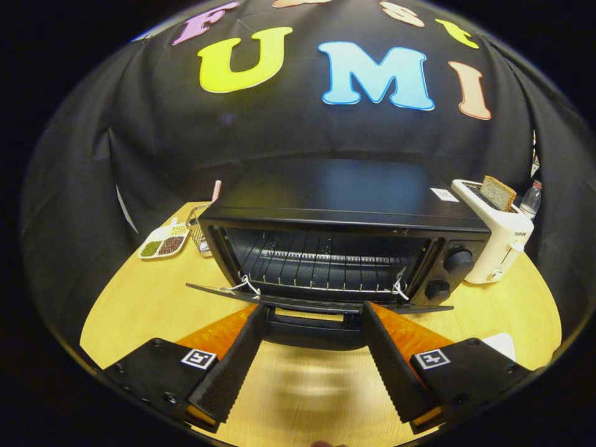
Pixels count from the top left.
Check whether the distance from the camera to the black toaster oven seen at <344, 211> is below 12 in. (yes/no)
yes
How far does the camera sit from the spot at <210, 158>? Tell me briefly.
Roughly 23.0 in.
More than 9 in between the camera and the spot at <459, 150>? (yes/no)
yes
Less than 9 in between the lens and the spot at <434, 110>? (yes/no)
no
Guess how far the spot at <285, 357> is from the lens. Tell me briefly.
Somewhere near 8.5 in.
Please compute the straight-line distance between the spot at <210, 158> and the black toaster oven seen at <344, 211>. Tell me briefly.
About 22.3 in apart.
